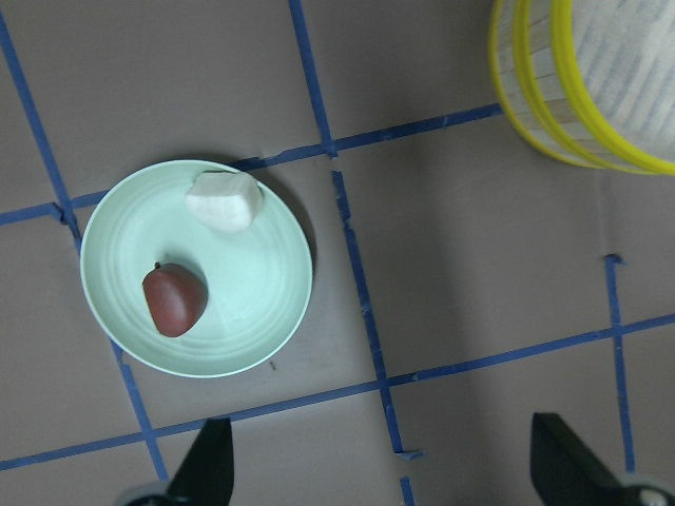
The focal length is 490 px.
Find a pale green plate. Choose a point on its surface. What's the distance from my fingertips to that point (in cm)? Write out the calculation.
Where the fingertips would meet: at (378, 430), depth ≈ 16.0 cm
Pale green plate: at (254, 269), depth ≈ 45.1 cm
Forward = object depth - fingertip depth = 45.1 - 16.0 = 29.1 cm
Right of the fingertips ≈ -9.1 cm
Down from the fingertips ≈ -4.4 cm
Total distance = sqrt(forward^2 + right^2 + down^2) = sqrt(29.1^2 + (-9.1)^2 + (-4.4)^2) = 30.8 cm
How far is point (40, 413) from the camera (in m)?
0.478
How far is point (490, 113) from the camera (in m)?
0.436
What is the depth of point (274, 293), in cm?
45.4
